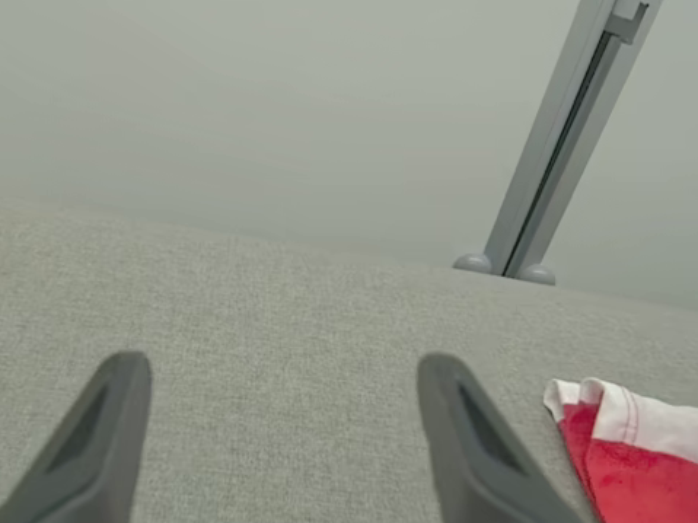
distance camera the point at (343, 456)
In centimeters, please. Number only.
25.9

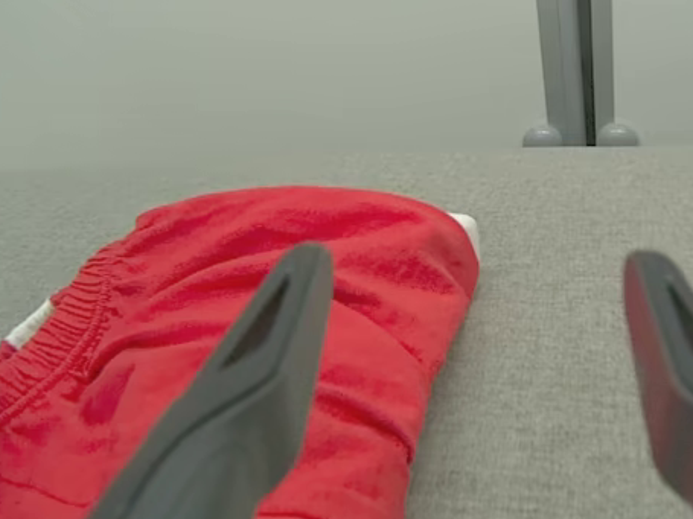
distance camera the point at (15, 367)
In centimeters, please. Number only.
26.1

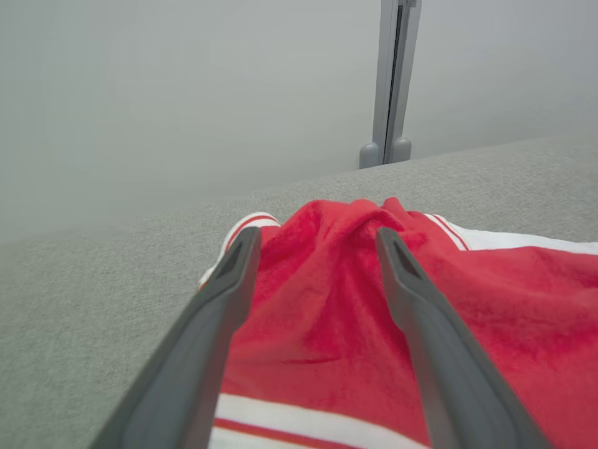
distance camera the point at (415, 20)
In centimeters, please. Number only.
45.8

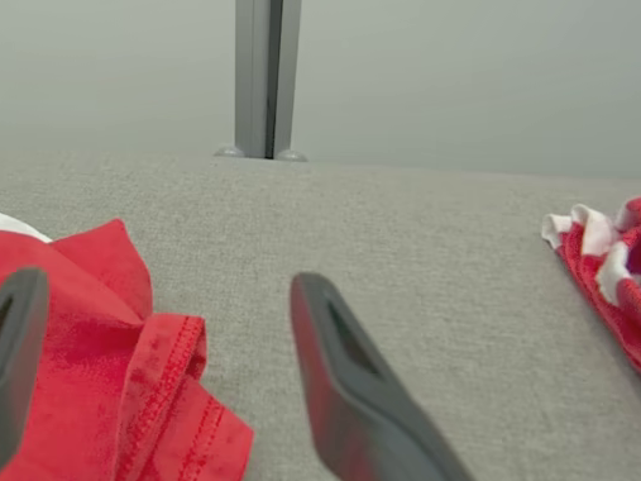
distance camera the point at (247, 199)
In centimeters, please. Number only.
35.2

